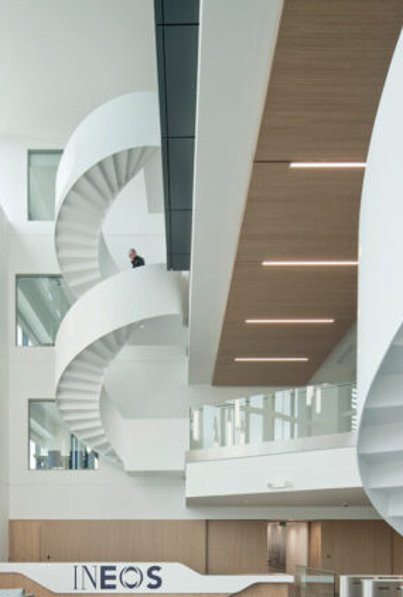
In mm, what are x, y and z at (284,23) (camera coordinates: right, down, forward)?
(575, -1900, 7370)

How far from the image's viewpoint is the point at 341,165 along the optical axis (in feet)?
34.3

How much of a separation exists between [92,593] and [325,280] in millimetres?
9596

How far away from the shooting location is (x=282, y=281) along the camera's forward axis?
50.1 ft

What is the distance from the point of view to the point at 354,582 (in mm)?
16735

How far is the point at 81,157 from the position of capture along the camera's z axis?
17.1 metres

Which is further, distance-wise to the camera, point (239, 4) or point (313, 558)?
point (313, 558)

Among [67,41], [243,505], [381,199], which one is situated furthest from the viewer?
[243,505]

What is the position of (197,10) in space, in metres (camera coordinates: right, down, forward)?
(-0.03, -2.34, 8.66)

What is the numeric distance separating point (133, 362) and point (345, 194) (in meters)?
14.3

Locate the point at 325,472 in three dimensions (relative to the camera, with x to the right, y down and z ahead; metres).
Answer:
(2.02, 2.82, 17.57)

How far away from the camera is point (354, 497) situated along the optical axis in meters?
19.7

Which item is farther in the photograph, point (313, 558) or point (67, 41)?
point (313, 558)

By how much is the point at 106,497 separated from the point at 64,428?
6.15 ft

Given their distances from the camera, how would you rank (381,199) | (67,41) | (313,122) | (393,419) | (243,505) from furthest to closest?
(243,505) → (67,41) → (313,122) → (393,419) → (381,199)

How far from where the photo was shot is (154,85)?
2240 centimetres

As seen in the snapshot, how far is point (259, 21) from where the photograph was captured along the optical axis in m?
7.59

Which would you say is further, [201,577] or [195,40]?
[201,577]

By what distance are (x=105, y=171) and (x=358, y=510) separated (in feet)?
34.0

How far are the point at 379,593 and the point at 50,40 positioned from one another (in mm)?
11765

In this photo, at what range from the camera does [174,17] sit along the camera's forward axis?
8838 millimetres

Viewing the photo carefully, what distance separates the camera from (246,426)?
20.0 metres

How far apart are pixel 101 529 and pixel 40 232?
7045mm
